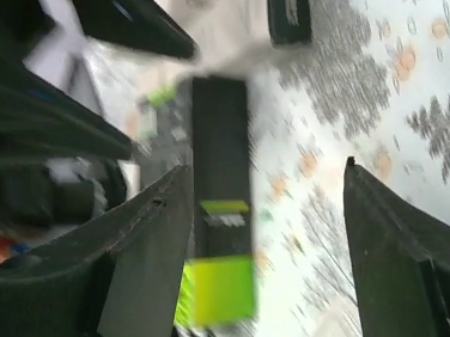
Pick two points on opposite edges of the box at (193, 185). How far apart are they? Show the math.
Real size: about 17.6 cm
Edge pixels: (190, 76), (199, 327)
Size in the image = sqrt((199 - 190)^2 + (327 - 76)^2) = 251 px
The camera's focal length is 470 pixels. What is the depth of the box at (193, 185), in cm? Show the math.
Depth = focal length * real size / size in the image = 470 * 17.6 / 251 = 33.0 cm
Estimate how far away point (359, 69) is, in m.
0.286
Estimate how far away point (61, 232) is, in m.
0.562
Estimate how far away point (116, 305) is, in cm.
7.7
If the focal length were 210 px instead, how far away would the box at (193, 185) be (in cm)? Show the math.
Depth = focal length * real size / size in the image = 210 * 17.6 / 251 = 14.7 cm
